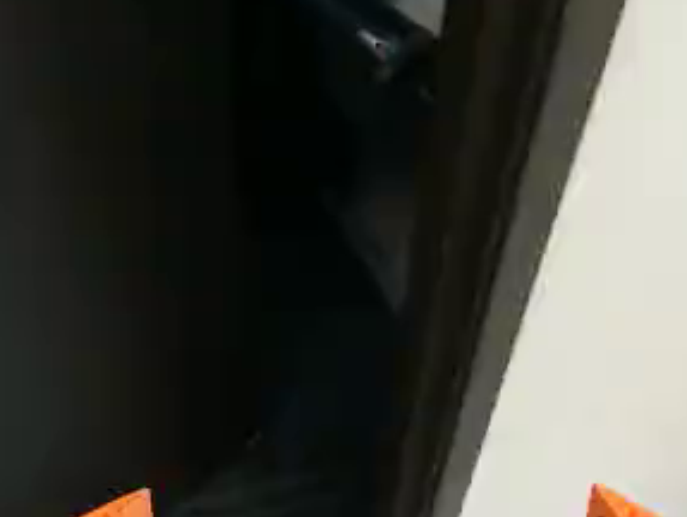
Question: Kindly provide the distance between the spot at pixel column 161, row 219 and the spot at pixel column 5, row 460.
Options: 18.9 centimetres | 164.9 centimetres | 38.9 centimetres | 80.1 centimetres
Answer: 38.9 centimetres

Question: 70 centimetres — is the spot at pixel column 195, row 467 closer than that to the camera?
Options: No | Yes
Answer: No

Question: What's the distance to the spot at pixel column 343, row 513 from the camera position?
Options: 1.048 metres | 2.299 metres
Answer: 1.048 metres

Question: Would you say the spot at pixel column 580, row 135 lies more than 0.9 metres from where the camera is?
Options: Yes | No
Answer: No

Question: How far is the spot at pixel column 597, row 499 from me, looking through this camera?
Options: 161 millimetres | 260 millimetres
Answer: 161 millimetres

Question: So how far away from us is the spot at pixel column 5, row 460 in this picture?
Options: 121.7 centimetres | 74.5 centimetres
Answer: 74.5 centimetres

